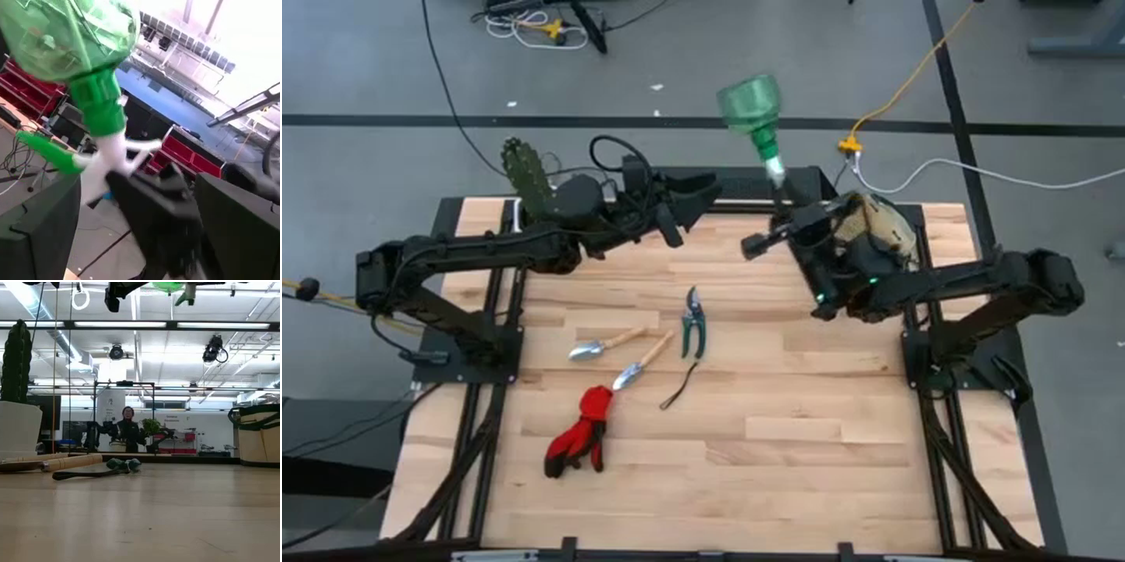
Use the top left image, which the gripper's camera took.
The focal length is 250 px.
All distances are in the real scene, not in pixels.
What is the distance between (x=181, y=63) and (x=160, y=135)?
4.371 feet

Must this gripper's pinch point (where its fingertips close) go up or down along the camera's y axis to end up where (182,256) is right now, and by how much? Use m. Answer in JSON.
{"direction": "down", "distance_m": 0.065}

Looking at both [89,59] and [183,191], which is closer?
[89,59]

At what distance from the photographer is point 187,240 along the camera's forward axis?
0.612 ft

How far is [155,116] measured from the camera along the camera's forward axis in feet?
15.454

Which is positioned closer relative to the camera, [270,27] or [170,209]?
[170,209]

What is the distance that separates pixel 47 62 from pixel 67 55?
1.3cm

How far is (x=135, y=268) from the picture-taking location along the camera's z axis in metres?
2.966

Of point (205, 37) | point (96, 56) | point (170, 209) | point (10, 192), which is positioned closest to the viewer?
point (96, 56)

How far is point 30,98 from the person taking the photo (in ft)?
14.270

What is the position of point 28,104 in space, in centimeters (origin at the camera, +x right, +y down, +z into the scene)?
(-200.0, -64.9, 434.3)

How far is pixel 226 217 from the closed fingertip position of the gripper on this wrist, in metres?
0.039

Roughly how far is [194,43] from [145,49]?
1.018m

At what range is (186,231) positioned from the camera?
188mm

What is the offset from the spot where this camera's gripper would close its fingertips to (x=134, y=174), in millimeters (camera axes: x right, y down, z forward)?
(-5, 6, 85)

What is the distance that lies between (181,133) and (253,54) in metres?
1.695

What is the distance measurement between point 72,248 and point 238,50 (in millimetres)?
3410

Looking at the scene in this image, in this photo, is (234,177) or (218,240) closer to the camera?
(218,240)

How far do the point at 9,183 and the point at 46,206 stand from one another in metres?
3.062

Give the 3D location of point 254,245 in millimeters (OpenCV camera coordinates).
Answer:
(31, 29, 70)

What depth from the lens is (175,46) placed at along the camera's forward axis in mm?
4550

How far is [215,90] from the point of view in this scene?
14.821 ft

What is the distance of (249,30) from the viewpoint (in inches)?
132.57

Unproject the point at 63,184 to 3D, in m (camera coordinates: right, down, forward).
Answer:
(-0.029, 0.017, 0.091)

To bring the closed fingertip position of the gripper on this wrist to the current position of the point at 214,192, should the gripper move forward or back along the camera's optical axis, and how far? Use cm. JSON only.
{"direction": "back", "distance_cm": 2.0}

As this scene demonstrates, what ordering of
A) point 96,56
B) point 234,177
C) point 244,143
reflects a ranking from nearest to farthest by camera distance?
point 96,56 < point 234,177 < point 244,143

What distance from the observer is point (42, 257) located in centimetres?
6.4
